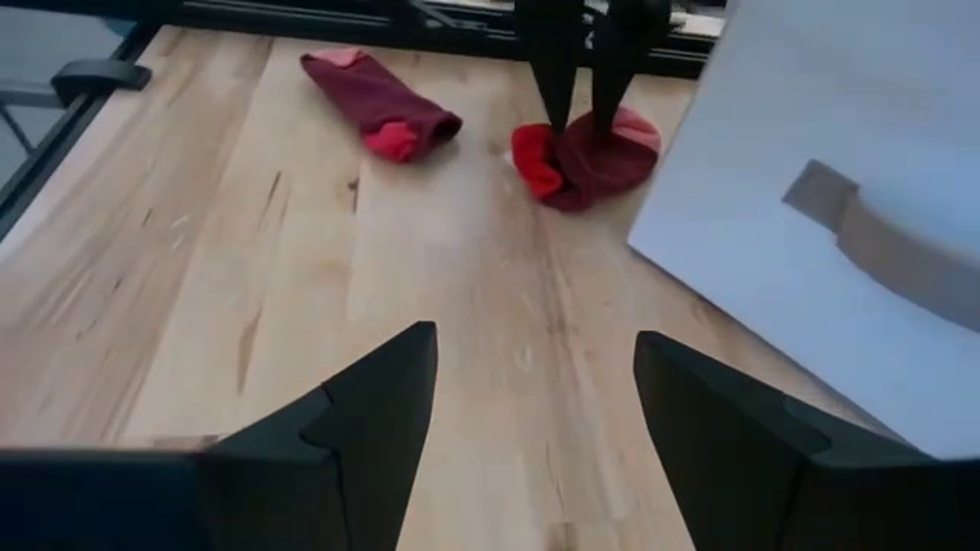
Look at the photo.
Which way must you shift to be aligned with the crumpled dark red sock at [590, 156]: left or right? right
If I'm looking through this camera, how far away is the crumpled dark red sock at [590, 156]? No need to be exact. around 0.36 metres
